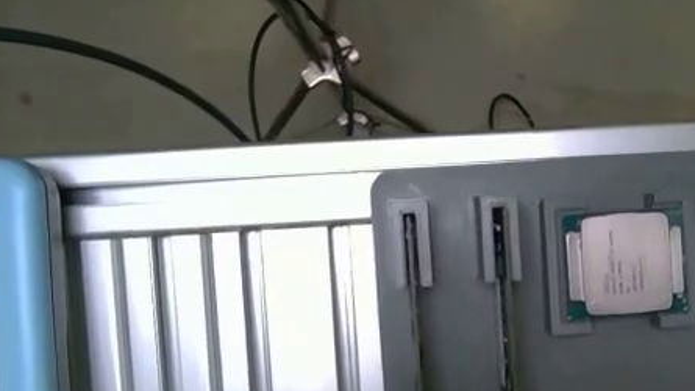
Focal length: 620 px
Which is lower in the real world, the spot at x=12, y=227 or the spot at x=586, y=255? The spot at x=586, y=255 is lower.
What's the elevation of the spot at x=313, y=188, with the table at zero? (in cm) It's 0.0 centimeters up.
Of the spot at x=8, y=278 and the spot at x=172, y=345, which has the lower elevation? It's the spot at x=172, y=345.
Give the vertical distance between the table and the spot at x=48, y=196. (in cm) It's 2.8 centimeters up.
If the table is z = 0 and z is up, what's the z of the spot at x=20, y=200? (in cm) Its height is 3.7 centimeters.
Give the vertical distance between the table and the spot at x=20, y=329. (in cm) It's 3.9 centimeters up.
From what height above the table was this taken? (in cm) The camera is at 27.5 centimeters.
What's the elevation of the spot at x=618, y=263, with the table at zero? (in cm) Its height is 1.6 centimeters.
